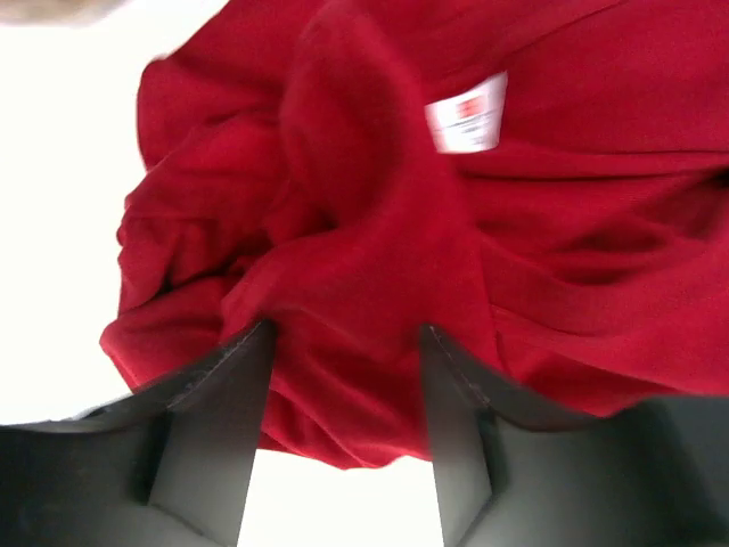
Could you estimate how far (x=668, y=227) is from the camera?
0.441ft

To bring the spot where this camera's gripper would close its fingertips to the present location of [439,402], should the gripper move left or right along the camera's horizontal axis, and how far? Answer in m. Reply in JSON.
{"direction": "right", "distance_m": 0.024}

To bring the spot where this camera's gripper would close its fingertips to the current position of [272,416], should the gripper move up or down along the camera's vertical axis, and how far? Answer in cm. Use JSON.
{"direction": "down", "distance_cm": 3.1}

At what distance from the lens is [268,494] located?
0.230 m

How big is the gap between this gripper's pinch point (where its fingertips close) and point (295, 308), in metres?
0.020

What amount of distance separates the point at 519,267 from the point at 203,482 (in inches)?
4.24

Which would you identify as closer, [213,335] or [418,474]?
[213,335]

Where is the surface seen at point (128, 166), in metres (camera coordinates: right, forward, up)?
(-0.105, 0.200, 0.051)

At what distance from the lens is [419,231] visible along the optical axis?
0.440 ft

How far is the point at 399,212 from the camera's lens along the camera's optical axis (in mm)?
132

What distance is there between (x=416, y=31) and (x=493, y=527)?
5.86 inches

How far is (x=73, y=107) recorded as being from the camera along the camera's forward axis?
0.197m

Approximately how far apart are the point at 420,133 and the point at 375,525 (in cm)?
19.6

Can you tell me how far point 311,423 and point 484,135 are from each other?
0.373 feet

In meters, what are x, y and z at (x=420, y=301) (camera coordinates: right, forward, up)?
(0.019, 0.139, -0.006)

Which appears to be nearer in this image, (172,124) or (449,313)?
(449,313)

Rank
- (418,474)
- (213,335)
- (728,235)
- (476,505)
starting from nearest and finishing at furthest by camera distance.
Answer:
1. (476,505)
2. (728,235)
3. (213,335)
4. (418,474)

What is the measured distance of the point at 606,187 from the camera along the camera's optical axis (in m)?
0.136

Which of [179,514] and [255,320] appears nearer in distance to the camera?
[179,514]

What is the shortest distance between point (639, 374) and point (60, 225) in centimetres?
24.8

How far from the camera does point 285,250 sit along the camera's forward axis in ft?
0.463

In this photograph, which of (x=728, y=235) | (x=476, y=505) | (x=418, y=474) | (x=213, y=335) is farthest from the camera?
(x=418, y=474)

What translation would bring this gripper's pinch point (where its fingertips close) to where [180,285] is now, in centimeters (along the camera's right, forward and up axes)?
(-6.3, 2.0, 1.5)

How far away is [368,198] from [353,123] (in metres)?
0.023

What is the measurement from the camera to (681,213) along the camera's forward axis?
0.443 ft

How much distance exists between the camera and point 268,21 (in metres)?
0.170

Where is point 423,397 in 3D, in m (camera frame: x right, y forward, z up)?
(0.019, 0.134, -0.035)
